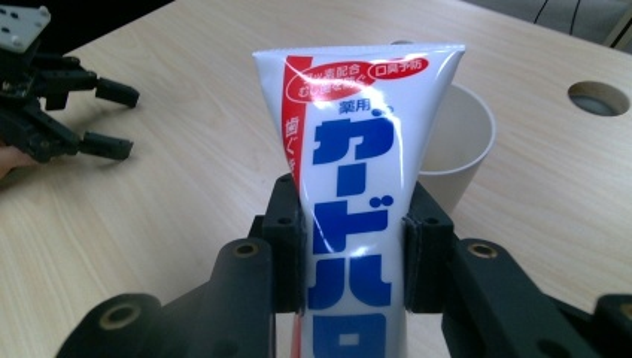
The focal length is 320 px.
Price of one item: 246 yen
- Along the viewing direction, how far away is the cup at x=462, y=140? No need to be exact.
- approximately 21 cm
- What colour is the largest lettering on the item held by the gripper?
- Blue
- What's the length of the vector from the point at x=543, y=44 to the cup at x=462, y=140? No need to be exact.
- approximately 26 cm
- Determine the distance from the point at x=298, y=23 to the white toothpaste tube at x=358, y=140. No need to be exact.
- approximately 41 cm
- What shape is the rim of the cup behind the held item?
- The rim of the cup is round.
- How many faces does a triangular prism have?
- Five
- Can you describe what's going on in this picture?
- A black gripper is holding a packaged item with Japanese writing on it above a light wood-grain table. A pale cup stands behind it, and another black mechanical gripper is visible at the left. There is also a hole in the table toward the upper right.
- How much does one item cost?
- 246 yen
